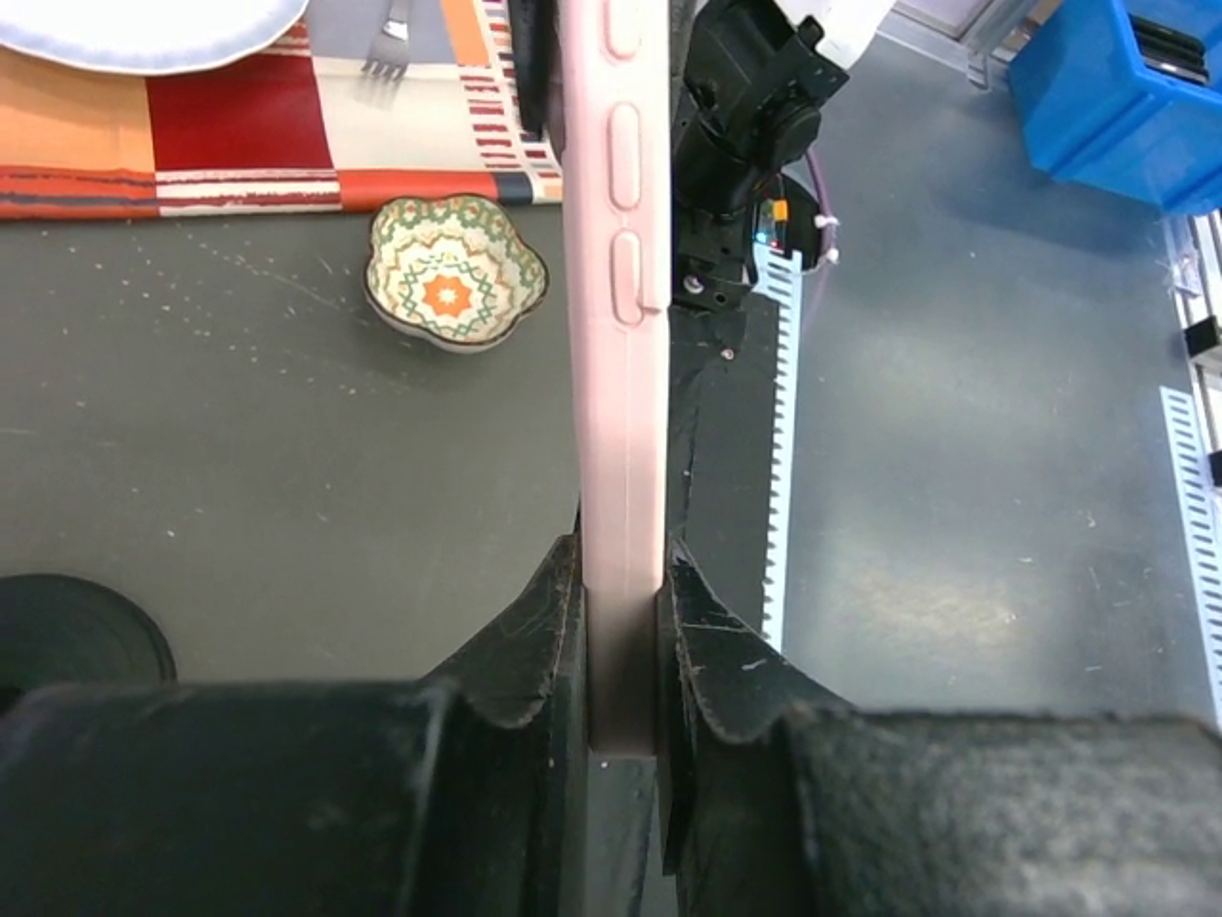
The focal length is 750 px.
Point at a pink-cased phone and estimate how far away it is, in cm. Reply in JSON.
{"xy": [613, 39], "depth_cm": 8.2}
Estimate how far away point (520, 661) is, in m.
0.085
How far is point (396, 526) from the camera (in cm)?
38.5
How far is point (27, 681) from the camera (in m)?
0.298
